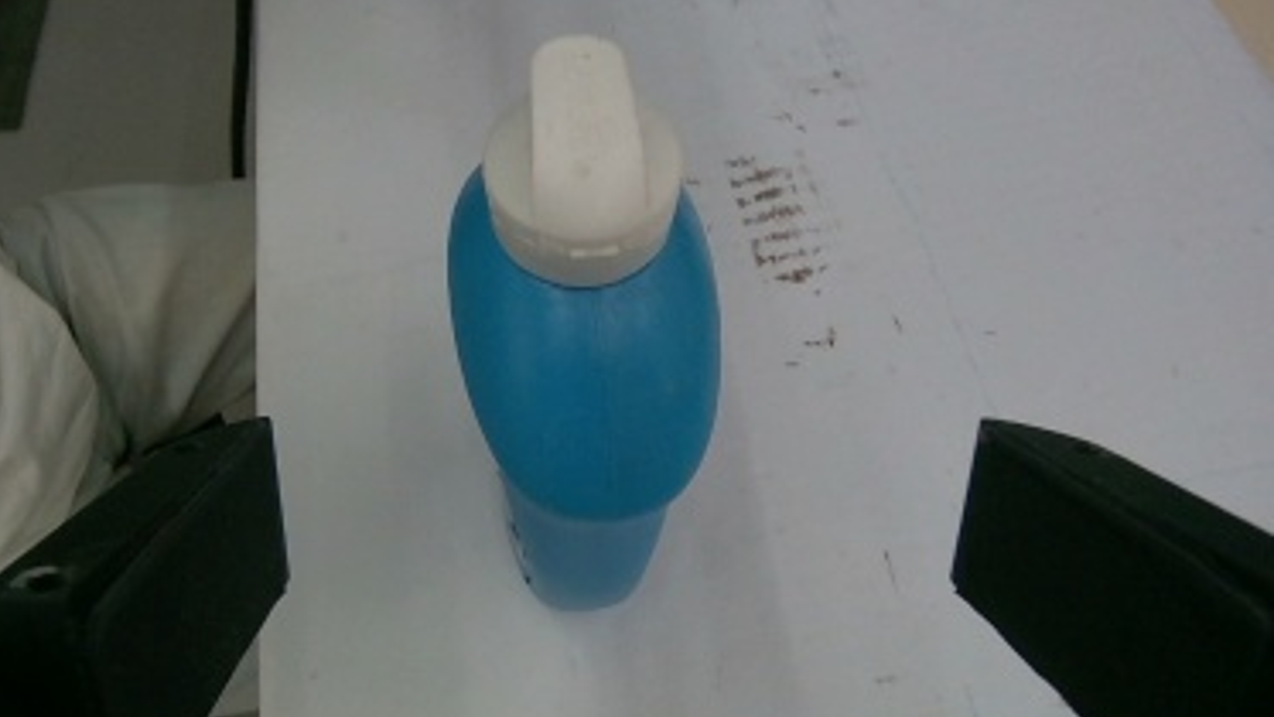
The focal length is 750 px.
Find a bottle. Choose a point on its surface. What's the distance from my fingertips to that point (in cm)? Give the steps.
Where the fingertips would meet: pixel (607, 448), depth ≈ 11.2 cm
Bottle: pixel (582, 281), depth ≈ 12.4 cm
Ahead = object depth − fingertip depth = 12.4 − 11.2 = 1.2 cm
Right of the fingertips ≈ -0.3 cm
Down from the fingertips ≈ -2.7 cm
Distance = √(ahead² + right² + down²) = √(1.2² + (-0.3)² + (-2.7)²) = 3.0 cm
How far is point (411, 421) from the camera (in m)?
0.307
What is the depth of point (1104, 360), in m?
0.310
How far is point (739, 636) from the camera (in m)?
0.270
